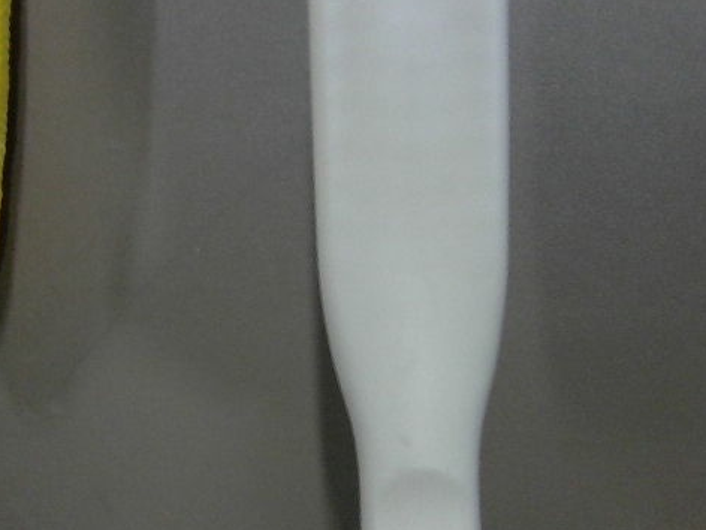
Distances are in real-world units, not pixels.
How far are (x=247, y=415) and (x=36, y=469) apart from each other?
85 mm

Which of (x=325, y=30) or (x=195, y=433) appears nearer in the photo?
(x=325, y=30)

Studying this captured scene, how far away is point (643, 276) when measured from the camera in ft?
0.729

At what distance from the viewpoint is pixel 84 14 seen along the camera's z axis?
24.7 cm

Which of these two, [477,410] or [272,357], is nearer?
[477,410]

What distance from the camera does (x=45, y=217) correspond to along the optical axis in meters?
0.253

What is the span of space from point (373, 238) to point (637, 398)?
5.81 inches

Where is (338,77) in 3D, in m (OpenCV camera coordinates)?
(-0.002, -0.032, 0.117)

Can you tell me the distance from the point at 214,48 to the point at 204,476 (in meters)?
0.151

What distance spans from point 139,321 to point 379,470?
0.154 metres

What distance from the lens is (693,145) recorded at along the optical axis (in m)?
0.218

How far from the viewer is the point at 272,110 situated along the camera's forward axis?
0.783ft

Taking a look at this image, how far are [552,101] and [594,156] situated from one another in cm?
2.2

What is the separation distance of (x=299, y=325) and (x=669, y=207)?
0.127 meters

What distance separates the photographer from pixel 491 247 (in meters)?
0.120

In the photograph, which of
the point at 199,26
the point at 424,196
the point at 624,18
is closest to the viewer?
the point at 424,196

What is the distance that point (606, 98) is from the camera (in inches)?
8.72

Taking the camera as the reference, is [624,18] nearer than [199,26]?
Yes

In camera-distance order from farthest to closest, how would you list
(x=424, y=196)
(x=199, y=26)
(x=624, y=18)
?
1. (x=199, y=26)
2. (x=624, y=18)
3. (x=424, y=196)

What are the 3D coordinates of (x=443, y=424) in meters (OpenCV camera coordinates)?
(0.015, 0.027, 0.118)

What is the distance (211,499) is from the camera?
0.248m

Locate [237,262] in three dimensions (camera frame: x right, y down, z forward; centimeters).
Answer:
(-4.1, -0.1, 24.3)

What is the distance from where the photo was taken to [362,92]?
0.116m
